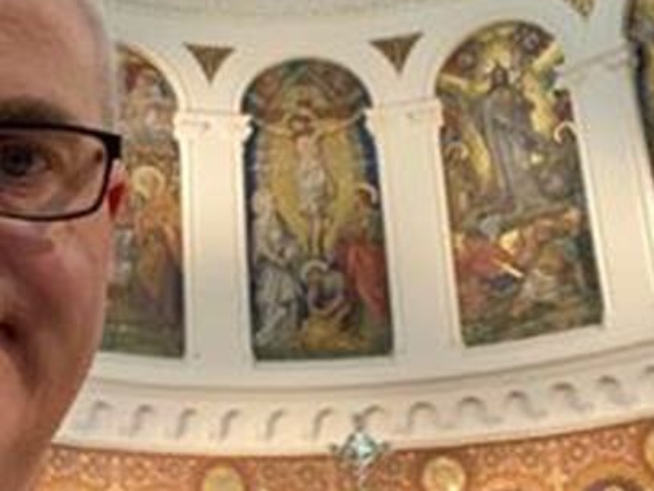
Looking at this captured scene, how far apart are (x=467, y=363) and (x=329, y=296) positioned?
5.12 ft

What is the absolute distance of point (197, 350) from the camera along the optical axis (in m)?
11.5

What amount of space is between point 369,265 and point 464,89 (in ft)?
6.93

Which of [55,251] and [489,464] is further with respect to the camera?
[489,464]

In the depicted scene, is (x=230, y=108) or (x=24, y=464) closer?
(x=24, y=464)

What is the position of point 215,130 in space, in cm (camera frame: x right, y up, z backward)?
(-116, 119, -1242)

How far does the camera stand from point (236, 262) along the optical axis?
12.0 metres

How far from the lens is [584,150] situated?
460 inches

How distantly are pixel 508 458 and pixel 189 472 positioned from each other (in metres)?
2.84

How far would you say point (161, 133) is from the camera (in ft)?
40.4

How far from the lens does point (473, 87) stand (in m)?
12.6

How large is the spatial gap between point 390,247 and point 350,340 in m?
1.03

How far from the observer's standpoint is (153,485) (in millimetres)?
10615

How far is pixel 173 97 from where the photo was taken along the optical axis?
40.9 ft

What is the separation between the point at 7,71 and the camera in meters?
0.94

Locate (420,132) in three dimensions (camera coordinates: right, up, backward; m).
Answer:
(0.95, 1.16, -12.50)

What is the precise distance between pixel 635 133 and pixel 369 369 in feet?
10.7

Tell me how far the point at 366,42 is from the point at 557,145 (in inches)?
93.0

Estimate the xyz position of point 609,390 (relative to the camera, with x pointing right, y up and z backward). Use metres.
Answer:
(2.42, -1.25, -10.65)

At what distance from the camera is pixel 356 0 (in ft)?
42.7
